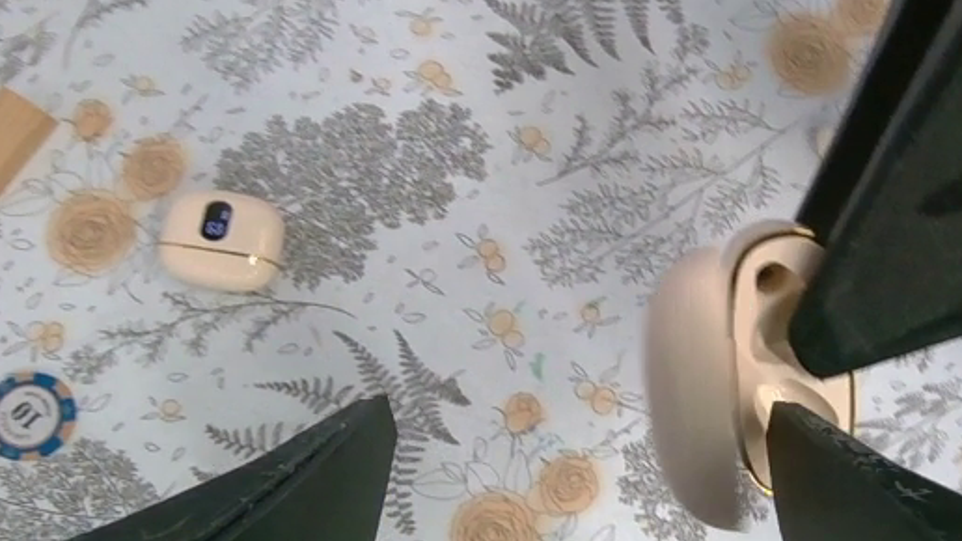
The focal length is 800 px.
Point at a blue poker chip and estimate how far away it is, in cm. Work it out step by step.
Position in the image: (28, 411)
Endpoints: (28, 372), (28, 459)
Apparent size = 459 - 372 = 87 px
Real size ≈ 4.0 cm
Distance = focal length · real size / apparent size = 800 · 4.0 / 87 = 36.8 cm
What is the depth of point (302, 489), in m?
0.104
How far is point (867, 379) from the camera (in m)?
0.396
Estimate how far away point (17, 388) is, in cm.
36.2
